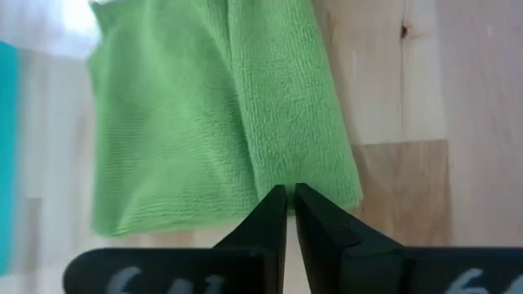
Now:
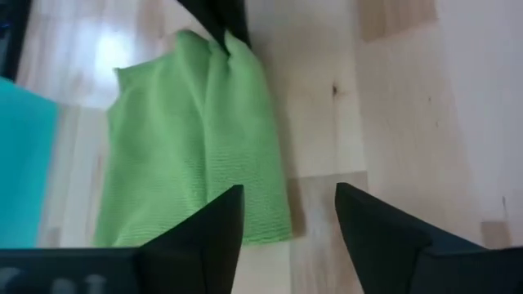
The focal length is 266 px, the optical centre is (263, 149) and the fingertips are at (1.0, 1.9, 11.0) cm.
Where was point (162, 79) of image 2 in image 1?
[158, 13]
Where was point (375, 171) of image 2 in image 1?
[457, 139]
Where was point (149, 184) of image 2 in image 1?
[157, 147]
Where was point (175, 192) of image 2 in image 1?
[194, 155]
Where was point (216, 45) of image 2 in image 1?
out of view
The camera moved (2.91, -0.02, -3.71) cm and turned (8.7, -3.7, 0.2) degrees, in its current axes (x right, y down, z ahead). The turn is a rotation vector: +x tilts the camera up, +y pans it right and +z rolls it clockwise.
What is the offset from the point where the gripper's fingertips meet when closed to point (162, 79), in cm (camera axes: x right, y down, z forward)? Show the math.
Same point in image 1: (158, 13)
Lens distortion: small
Without the rotation = (158, 13) rotated by (-8.7, 3.7, -0.2) degrees = (183, 63)
Parallax in x = 183 - 162 = 21 px
Pixels from centre = 183 - 263 = -80 px
Depth = (focal length × move right - pixels from centre × move ahead) / parallax = (266 × 2.91 - (-80) × (-3.71)) / 21 = (774.06 - 296.8) / 21 = 477.26 / 21 = 22.7 cm
Right of the camera = (x - centre x) × depth / focal length = (162 - 263) × 22.7 / 266 = -8.6 cm
Down from the camera = (y - centre y) × depth / focal length = (79 - 149) × 22.7 / 266 = -6.0 cm
From the fingertips = (right, down, depth) - fingertips = (-8.6, -6.0, 22.7) - (1.0, 1.9, 11.0) = (-9.6, -7.9, 11.7) cm
Between the fingers? no
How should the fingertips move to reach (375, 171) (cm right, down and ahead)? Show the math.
Same point in image 1: (457, 139)
Lens distortion: small
Without the rotation = (457, 139) rotated by (-8.7, 3.7, -0.2) degrees = (486, 179)
Parallax in x = 486 - 375 = 111 px
Pixels from centre = 486 - 263 = 223 px
Depth = (focal length × move right - pixels from centre × move ahead) / parallax = (266 × 2.91 - 223 × (-3.71)) / 111 = (774.06 - (-827.33)) / 111 = 1601.39 / 111 = 14.4 cm
Right of the camera = (x - centre x) × depth / focal length = (375 - 263) × 14.4 / 266 = 6.1 cm
Down from the camera = (y - centre y) × depth / focal length = (171 - 149) × 14.4 / 266 = 1.2 cm
From the fingertips = (right, down, depth) - fingertips = (6.1, 1.2, 14.4) - (1.0, 1.9, 11.0) = (5.1, -0.7, 3.4) cm
Between the fingers? no
